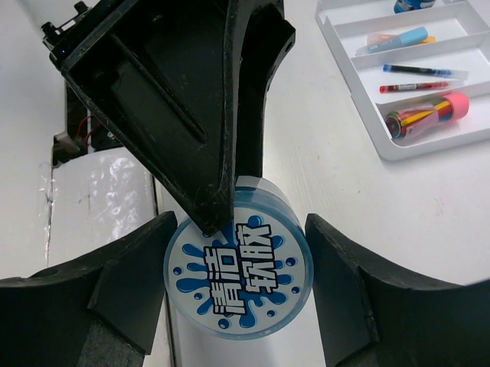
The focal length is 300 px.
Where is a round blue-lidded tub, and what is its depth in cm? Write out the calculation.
Position in the image: (240, 282)
Endpoints: (183, 314), (299, 222)
Span in the image = √((299 - 183)² + (314 - 222)²) = 148 px
True span ≈ 6.5 cm
Distance from the camera = focal length × true span / span in the image = 300 × 6.5 / 148 = 13.2 cm
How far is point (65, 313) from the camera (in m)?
0.061
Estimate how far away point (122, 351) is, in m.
0.087
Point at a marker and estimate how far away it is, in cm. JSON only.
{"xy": [445, 73], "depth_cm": 50.8}
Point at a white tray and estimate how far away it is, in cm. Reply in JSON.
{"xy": [458, 23], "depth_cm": 56.2}
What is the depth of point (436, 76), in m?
0.508
